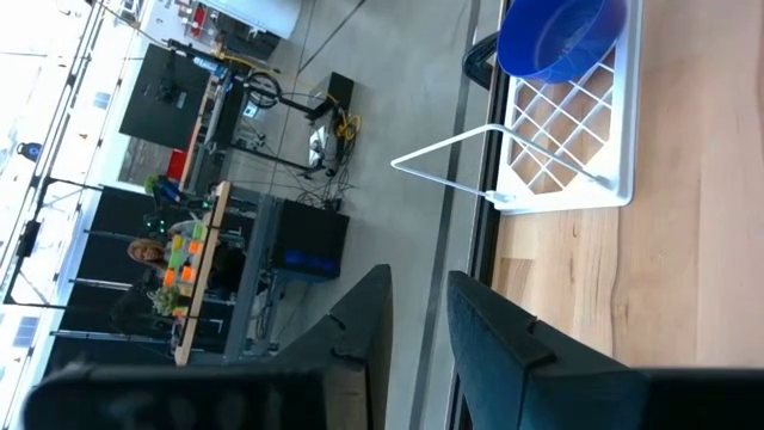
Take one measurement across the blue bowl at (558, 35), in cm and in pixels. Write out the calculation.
Actual size: about 10.6 cm
Opposite edges: (498, 41), (614, 41)
Size in pixels = 614 - 498 = 116 px
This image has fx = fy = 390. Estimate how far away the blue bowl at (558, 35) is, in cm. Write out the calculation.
Distance from the camera = focal length * actual size / size in pixels = 390 * 10.6 / 116 = 35.6 cm
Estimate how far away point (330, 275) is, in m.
2.63
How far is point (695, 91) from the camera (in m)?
0.29
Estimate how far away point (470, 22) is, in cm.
205.9
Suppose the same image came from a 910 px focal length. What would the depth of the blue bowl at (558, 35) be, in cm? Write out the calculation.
Distance from the camera = focal length * actual size / size in pixels = 910 * 10.6 / 116 = 83.2 cm
